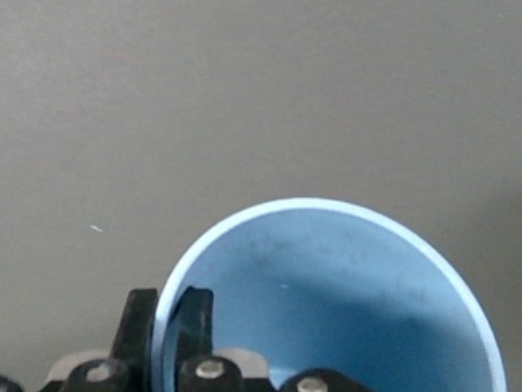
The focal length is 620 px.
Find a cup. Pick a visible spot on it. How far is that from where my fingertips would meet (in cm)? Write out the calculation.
Where the fingertips would meet: pixel (171, 353), depth: about 16.4 cm
Cup: pixel (334, 328), depth: about 18.6 cm
Forward = object depth - fingertip depth = 18.6 - 16.4 = 2.2 cm
Right of the fingertips: about 4.7 cm
Down from the fingertips: about 0.1 cm
Distance = sqrt(forward^2 + right^2 + down^2) = sqrt(2.2^2 + 4.7^2 + 0.1^2) = 5.2 cm
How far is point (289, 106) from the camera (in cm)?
45.7
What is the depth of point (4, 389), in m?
0.112
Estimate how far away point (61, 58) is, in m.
0.487
